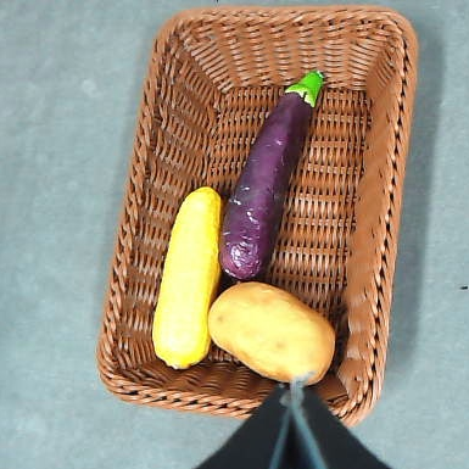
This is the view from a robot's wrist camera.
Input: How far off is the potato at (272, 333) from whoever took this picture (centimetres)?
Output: I'd say 34.6 centimetres.
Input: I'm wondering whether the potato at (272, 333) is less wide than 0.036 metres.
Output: no
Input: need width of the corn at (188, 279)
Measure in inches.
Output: I'd estimate 1.6 inches.
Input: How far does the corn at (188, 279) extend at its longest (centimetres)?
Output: That's around 13.2 centimetres.
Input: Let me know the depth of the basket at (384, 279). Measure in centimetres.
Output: The basket at (384, 279) sits about 35.0 centimetres away.
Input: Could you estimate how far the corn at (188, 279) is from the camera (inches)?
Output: Roughly 14.9 inches from the viewpoint.
